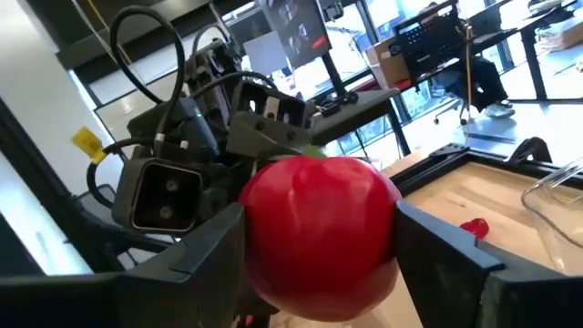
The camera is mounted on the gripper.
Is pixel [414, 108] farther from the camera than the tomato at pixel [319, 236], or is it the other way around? I'd go with pixel [414, 108].
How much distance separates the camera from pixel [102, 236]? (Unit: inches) Close to 21.0 in.
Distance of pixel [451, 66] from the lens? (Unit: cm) 230.3 cm.
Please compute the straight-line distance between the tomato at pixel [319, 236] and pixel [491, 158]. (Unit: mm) The distance is about 577 mm.
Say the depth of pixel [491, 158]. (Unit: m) Roughly 0.548 m from the viewpoint.
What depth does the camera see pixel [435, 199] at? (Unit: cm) 54.1 cm.
